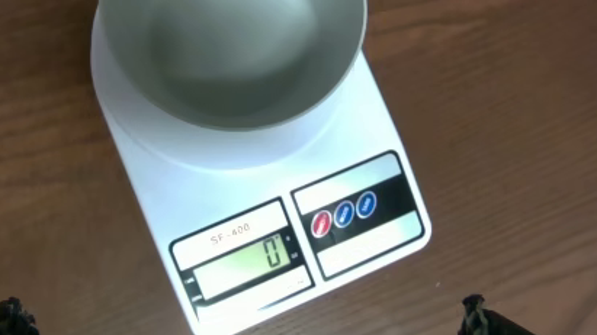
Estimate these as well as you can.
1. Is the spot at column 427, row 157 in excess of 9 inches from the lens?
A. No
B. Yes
B.
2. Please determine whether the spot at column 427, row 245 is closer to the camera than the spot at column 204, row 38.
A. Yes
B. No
B.
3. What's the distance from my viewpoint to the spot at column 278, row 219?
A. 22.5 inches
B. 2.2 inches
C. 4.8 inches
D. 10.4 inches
D.
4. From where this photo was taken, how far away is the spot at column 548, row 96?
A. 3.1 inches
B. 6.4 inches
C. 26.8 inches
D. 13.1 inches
D.
